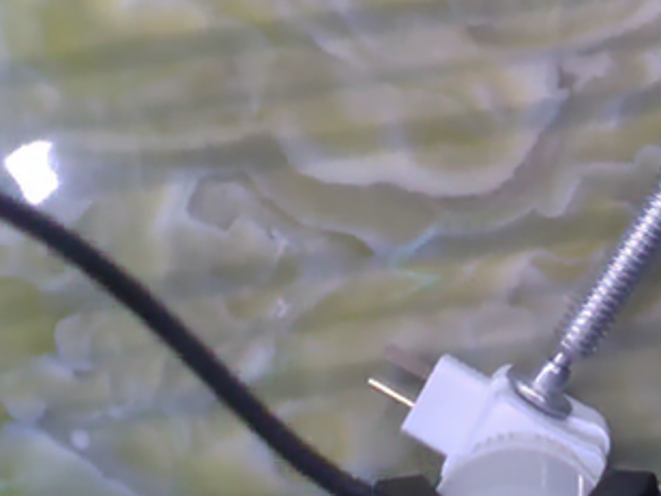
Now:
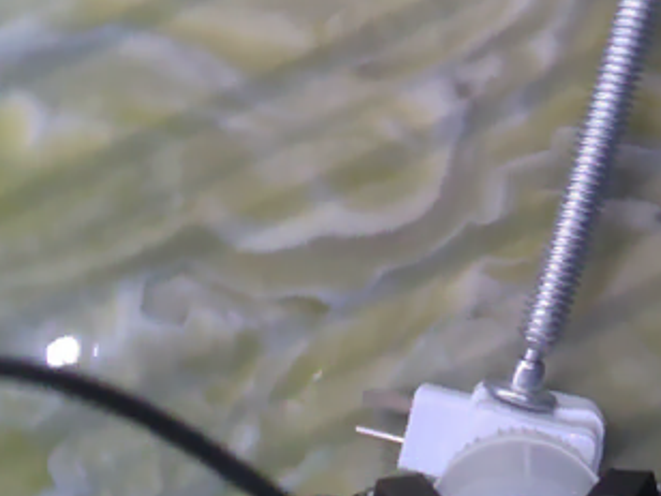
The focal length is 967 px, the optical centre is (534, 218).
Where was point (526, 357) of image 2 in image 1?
[555, 360]
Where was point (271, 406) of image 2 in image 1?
[290, 334]
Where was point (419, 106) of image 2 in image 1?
[518, 83]
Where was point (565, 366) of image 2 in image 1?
[585, 374]
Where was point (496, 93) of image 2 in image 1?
[597, 93]
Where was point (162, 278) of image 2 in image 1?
[217, 178]
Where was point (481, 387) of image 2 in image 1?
[503, 376]
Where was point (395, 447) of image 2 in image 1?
[403, 409]
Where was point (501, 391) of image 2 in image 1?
[521, 386]
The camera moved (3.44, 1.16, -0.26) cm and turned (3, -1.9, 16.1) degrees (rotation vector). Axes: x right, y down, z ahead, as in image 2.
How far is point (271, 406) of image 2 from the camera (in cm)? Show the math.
Same point in image 1: (290, 334)
Lens distortion: small
Without the rotation = (290, 334) rotated by (-3, 1.9, -16.1) degrees = (370, 443)
Shift in x = 370 − 271 = 99 px
Pixels from centre = 370 − 534 = -164 px
Depth = (focal length × move right − pixels from centre × move ahead) / shift = (967 × 3.44 − (-164) × (-0.26)) / 99 = (3326.48 − 42.64) / 99 = 3283.84 / 99 = 33.2 cm
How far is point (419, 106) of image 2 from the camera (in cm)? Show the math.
Same point in image 1: (518, 83)
Lens distortion: small
Without the rotation = (518, 83) rotated by (-3, 1.9, -16.1) degrees = (520, 139)
Shift in x = 520 − 419 = 101 px
Pixels from centre = 520 − 534 = -14 px
Depth = (focal length × move right − pixels from centre × move ahead) / shift = (967 × 3.44 − (-14) × (-0.26)) / 101 = (3326.48 − 3.64) / 101 = 3322.84 / 101 = 32.9 cm
